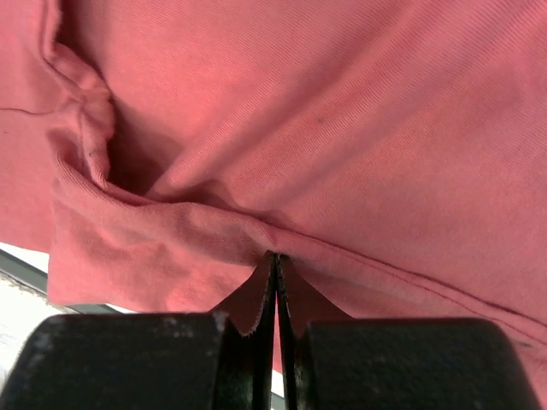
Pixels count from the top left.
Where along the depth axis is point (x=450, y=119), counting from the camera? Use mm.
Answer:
around 103 millimetres
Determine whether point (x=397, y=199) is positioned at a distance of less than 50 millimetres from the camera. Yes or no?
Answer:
no
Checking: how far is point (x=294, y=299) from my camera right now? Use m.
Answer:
around 0.092 metres
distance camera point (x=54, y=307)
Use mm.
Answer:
around 227 millimetres
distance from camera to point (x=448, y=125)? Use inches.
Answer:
around 4.1 inches
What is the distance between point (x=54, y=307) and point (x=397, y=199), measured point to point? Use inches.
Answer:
around 9.2 inches
